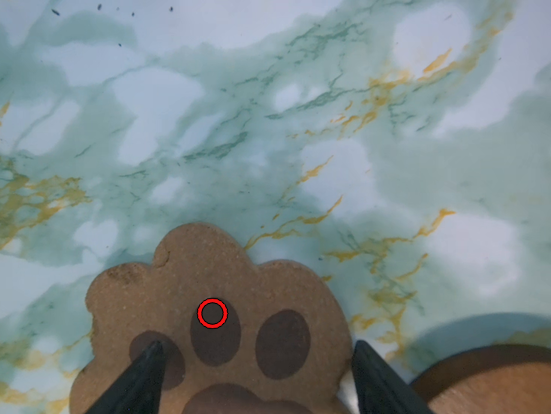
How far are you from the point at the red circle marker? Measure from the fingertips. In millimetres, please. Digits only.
21
